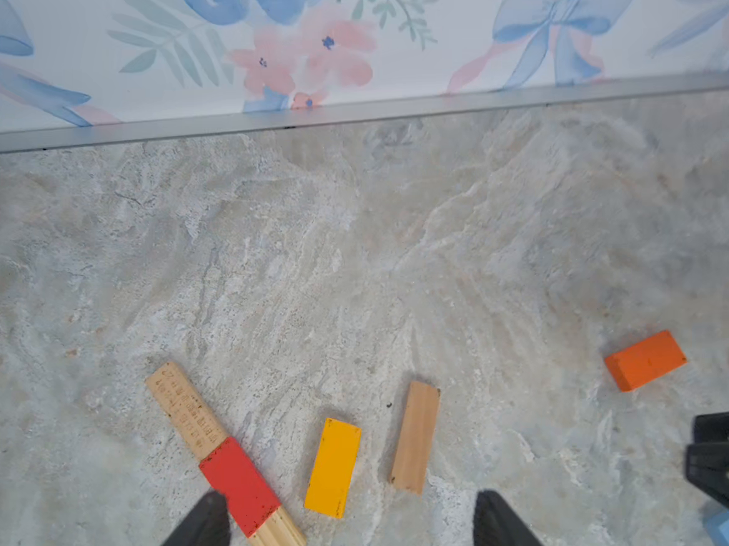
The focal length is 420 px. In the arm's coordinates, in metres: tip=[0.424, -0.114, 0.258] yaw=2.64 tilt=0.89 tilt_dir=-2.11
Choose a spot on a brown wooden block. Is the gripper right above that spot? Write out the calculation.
Brown wooden block: pixel (414, 446)
Where the gripper would land: (341, 480)
Offset right in the image ≈ 0.055 m
Offset up in the image ≈ 0.022 m
Image right, in the arm's axes = (cos(yaw), sin(yaw)) = (cos(2.64), sin(2.64)) = (-0.877, 0.481)
Image up, in the arm's axes = (-sin(yaw), cos(yaw)) = (-0.481, -0.877)
Move = offset right × image right + offset up × image up = 0.055 × (-0.877, 0.481) + 0.022 × (-0.481, -0.877) = (-0.059, 0.007) m
Goal = tip + move = (0.424, -0.114) + (-0.059, 0.007) = (0.365, -0.107) m
Distance to move = √((-0.059)² + 0.007²) = 0.059 m
Lined up (within 0.02 m)? 0.059 ≥ 0.02, so no
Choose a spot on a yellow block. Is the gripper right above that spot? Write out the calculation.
Yellow block: pixel (339, 436)
Where the gripper would land: (341, 480)
Offset right in the image ≈ -0.002 m
Offset up in the image ≈ 0.029 m
Image right, in the arm's axes = (cos(yaw), sin(yaw)) = (cos(2.64), sin(2.64)) = (-0.877, 0.481)
Image up, in the arm's axes = (-sin(yaw), cos(yaw)) = (-0.481, -0.877)
Move = offset right × image right + offset up × image up = -0.002 × (-0.877, 0.481) + 0.029 × (-0.481, -0.877) = (-0.012, -0.026) m
Goal = tip + move = (0.424, -0.114) + (-0.012, -0.026) = (0.412, -0.140) m
Distance to move = √((-0.012)² + (-0.026)²) = 0.029 m
Lined up (within 0.02 m)? 0.029 ≥ 0.02, so no
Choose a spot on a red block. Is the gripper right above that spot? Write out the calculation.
Red block: pixel (227, 467)
Where the gripper would land: (341, 480)
Offset right in the image ≈ -0.082 m
Offset up in the image ≈ 0.009 m
Image right, in the arm's axes = (cos(yaw), sin(yaw)) = (cos(2.64), sin(2.64)) = (-0.877, 0.481)
Image up, in the arm's axes = (-sin(yaw), cos(yaw)) = (-0.481, -0.877)
Move = offset right × image right + offset up × image up = -0.082 × (-0.877, 0.481) + 0.009 × (-0.481, -0.877) = (0.068, -0.047) m
Goal = tip + move = (0.424, -0.114) + (0.068, -0.047) = (0.492, -0.161) m
Distance to move = √(0.068² + (-0.047)²) = 0.083 m
Lined up (within 0.02 m)? 0.083 ≥ 0.02, so no
